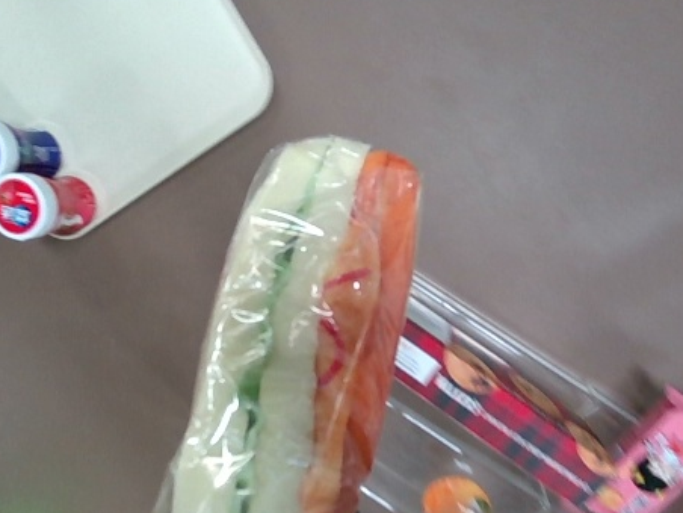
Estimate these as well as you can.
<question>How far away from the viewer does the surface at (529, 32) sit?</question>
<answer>Around 48.6cm.</answer>
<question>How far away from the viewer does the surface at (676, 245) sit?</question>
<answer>Around 49.0cm.</answer>
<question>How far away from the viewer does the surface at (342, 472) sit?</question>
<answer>Around 11.8cm.</answer>
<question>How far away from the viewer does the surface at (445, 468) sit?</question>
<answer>Around 52.3cm.</answer>
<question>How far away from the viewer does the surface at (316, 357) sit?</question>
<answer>Around 12.2cm.</answer>
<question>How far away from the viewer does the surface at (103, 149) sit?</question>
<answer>Around 53.9cm.</answer>
